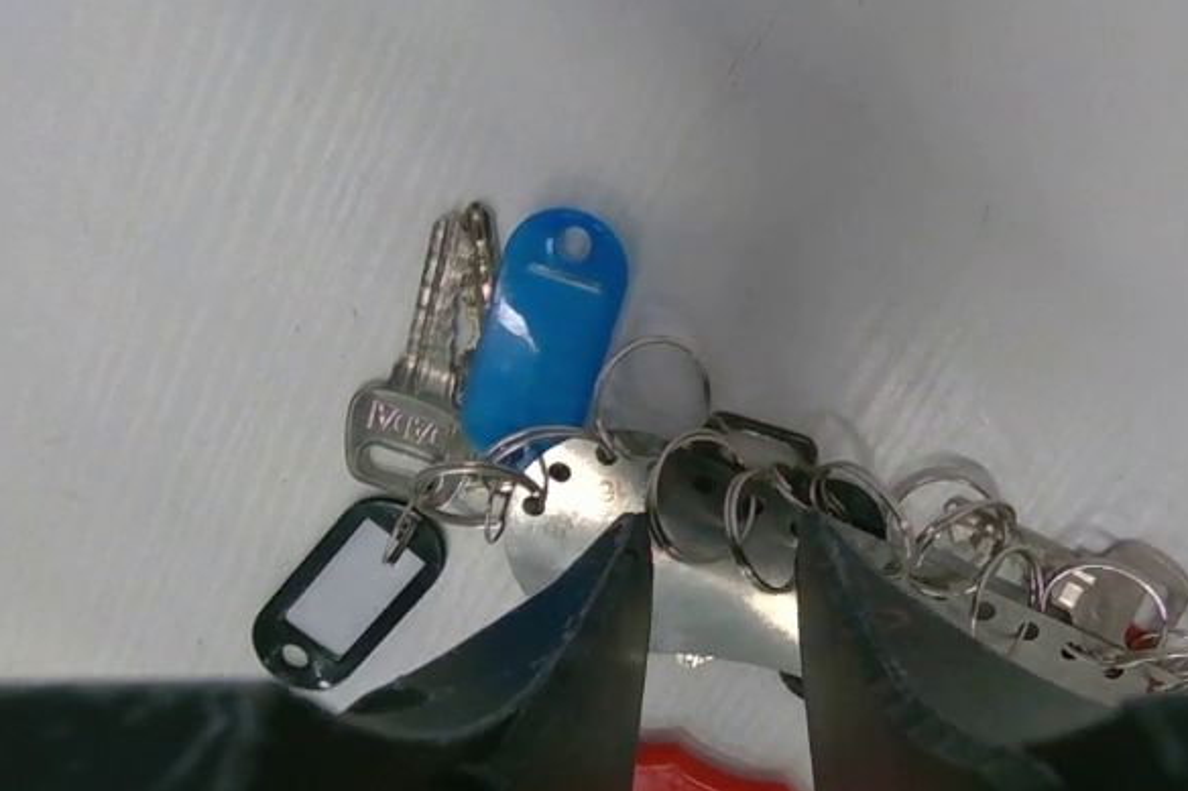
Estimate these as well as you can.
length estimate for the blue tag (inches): 1.6
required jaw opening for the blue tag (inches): 0.9
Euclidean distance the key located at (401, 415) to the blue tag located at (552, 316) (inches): 1.5
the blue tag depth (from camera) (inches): 6.3
